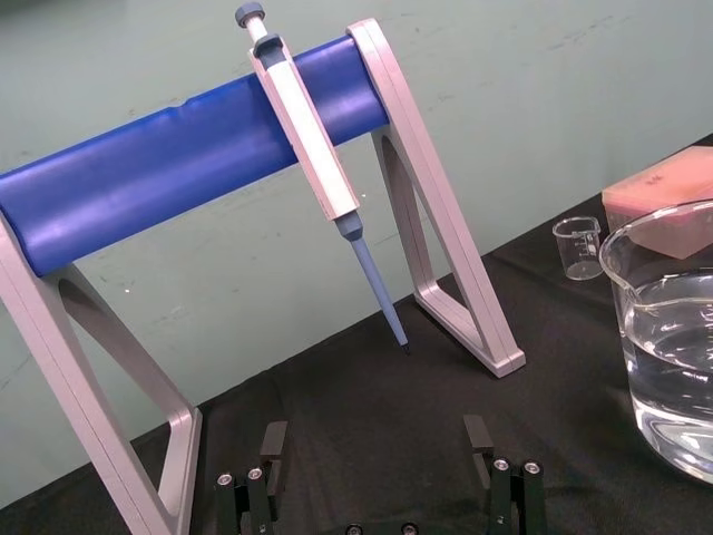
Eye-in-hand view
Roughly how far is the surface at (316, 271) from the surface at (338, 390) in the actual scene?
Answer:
about 38.9 cm
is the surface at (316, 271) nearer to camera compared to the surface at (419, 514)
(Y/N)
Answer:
N
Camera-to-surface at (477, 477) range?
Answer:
about 15.8 cm
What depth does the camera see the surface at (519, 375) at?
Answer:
about 32.2 cm
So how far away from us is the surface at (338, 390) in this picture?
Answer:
about 37.9 cm
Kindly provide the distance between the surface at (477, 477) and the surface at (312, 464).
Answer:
about 19.1 cm
